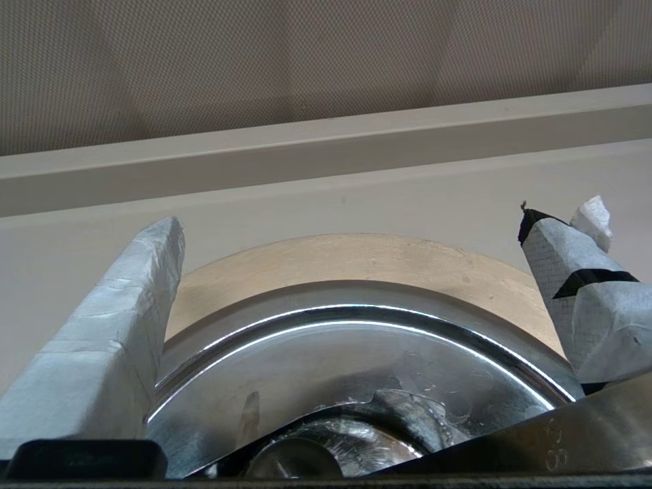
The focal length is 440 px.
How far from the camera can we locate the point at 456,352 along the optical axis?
0.621 feet

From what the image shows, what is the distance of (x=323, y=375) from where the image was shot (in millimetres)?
187

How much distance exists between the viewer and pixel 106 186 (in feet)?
0.751

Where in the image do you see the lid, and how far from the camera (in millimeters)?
[302,354], 190 millimeters

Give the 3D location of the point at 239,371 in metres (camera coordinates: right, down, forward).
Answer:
(-0.037, 0.055, 0.187)

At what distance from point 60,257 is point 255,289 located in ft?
0.355

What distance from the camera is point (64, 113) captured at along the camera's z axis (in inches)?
8.81

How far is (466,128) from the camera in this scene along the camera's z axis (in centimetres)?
23.4

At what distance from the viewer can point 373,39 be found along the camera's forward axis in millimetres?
216

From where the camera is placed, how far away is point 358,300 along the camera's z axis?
0.653 ft

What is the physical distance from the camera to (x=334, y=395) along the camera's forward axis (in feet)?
0.603

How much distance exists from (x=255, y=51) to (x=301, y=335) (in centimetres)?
13.8

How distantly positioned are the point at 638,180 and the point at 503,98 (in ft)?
0.285

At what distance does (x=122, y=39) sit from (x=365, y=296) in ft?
0.531

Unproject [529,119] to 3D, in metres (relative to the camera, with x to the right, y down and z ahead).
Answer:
(0.108, -0.067, 0.233)

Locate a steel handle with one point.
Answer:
(629, 415)
